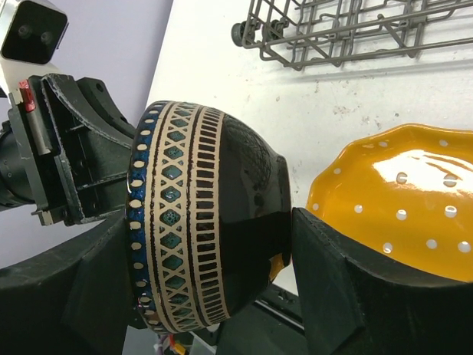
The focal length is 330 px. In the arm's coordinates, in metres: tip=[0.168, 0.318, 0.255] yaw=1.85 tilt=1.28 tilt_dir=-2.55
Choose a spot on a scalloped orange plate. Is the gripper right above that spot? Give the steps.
Scalloped orange plate: pixel (425, 192)
Where the gripper would land: (387, 235)
Error right in the image ≈ 0.034 m
Error up in the image ≈ 0.034 m
Image right, in the arm's axes = (cos(yaw), sin(yaw)) = (cos(1.85), sin(1.85)) = (-0.276, 0.961)
Image up, in the arm's axes = (-sin(yaw), cos(yaw)) = (-0.961, -0.276)
Move = error right · image right + error up · image up = 0.034 · (-0.276, 0.961) + 0.034 · (-0.961, -0.276) = (-0.042, 0.023) m
New position = tip + move = (0.168, 0.318) + (-0.042, 0.023) = (0.126, 0.341) m
Length of the move = √((-0.042)² + 0.023²) = 0.048 m
Lined up (within 0.02 m)? 0.048 ≥ 0.02, so no
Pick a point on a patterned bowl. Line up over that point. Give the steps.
Patterned bowl: pixel (208, 203)
Where the gripper would land: (387, 235)
Error right in the image ≈ 0.022 m (measured in the arm's xy plane; from this camera angle, the point appears left of the landing spot)
Error up in the image ≈ -0.002 m
Image right, in the arm's axes = (cos(yaw), sin(yaw)) = (cos(1.85), sin(1.85)) = (-0.276, 0.961)
Image up, in the arm's axes = (-sin(yaw), cos(yaw)) = (-0.961, -0.276)
Move = error right · image right + error up · image up = 0.022 · (-0.276, 0.961) + (-0.002) · (-0.961, -0.276) = (-0.004, 0.022) m
New position = tip + move = (0.168, 0.318) + (-0.004, 0.022) = (0.164, 0.340) m
Length of the move = √((-0.004)² + 0.022²) = 0.022 m
Lined up before moving (within 0.02 m)? 0.022 ≥ 0.02, so no
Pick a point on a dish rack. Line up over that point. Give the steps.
Dish rack: pixel (370, 34)
Where the gripper would land: (387, 235)
Error right in the image ≈ -0.005 m
Error up in the image ≈ 0.231 m
Image right, in the arm's axes = (cos(yaw), sin(yaw)) = (cos(1.85), sin(1.85)) = (-0.276, 0.961)
Image up, in the arm's axes = (-sin(yaw), cos(yaw)) = (-0.961, -0.276)
Move = error right · image right + error up · image up = -0.005 · (-0.276, 0.961) + 0.231 · (-0.961, -0.276) = (-0.221, -0.069) m
New position = tip + move = (0.168, 0.318) + (-0.221, -0.069) = (-0.053, 0.249) m
Length of the move = √((-0.221)² + (-0.069)²) = 0.232 m
Lined up before moving (within 0.02 m)? 0.232 ≥ 0.02, so no
